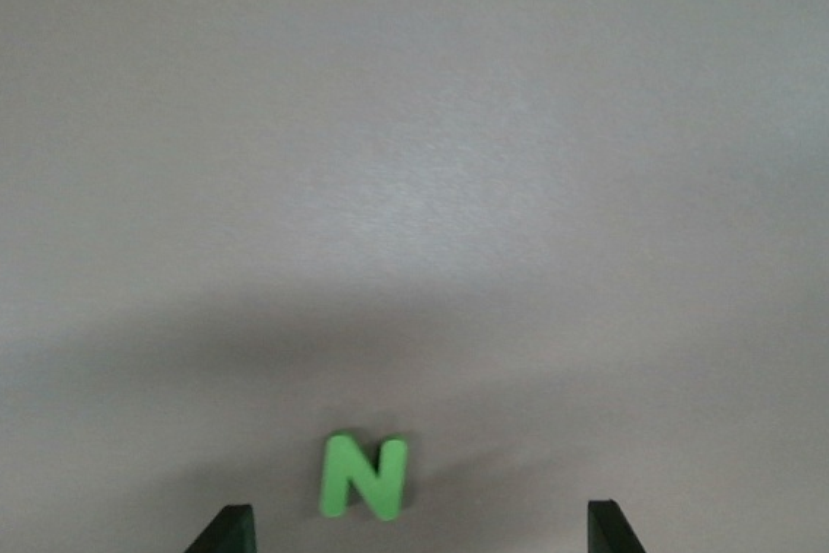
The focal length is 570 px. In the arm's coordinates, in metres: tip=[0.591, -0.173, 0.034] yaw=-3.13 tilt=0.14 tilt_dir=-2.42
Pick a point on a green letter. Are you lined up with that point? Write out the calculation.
Green letter: at (380, 486)
Where the gripper would land: (417, 462)
Gap right in the image ≈ -0.014 m
Gap up in the image ≈ -0.007 m
Image right, in the arm's axes = (cos(yaw), sin(yaw)) = (cos(-3.13), sin(-3.13)) = (-1.000, -0.012)
Image up, in the arm's axes = (-sin(yaw), cos(yaw)) = (0.012, -1.000)
Move = gap right × image right + gap up × image up = -0.014 × (-1.000, -0.012) + (-0.007) × (0.012, -1.000) = (0.014, 0.007) m
Target = tip + move = (0.591, -0.173) + (0.014, 0.007) = (0.605, -0.166) m
Length of the move = √(0.014² + 0.007²) = 0.016 m
Lined up (within 0.02 m)? 0.016 < 0.02, so yes
